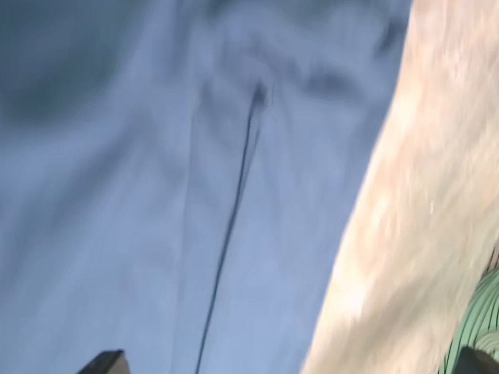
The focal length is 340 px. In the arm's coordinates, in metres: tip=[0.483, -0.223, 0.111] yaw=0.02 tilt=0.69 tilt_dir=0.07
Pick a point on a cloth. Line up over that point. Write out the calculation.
Cloth: at (155, 21)
Going straight down, the gripper lands at: (159, 211)
Error right in the picture ≈ 0.011 m
Error up in the picture ≈ 0.079 m
Picture right, in the arm's axes = (cos(yaw), sin(yaw)) = (cos(0.02), sin(0.02)) = (1.000, 0.020)
Picture up, in the arm's axes = (-sin(yaw), cos(yaw)) = (-0.020, 1.000)
Move = error right * picture right + error up * picture up = 0.011 * (1.000, 0.020) + 0.079 * (-0.020, 1.000) = (0.009, 0.079) m
Target = tip + move = (0.483, -0.223) + (0.009, 0.079) = (0.492, -0.144) m
Distance to move = sqrt(0.009^2 + 0.079^2) = 0.080 m
Already lined up (within 0.02 m)? 0.080 >= 0.02, so no
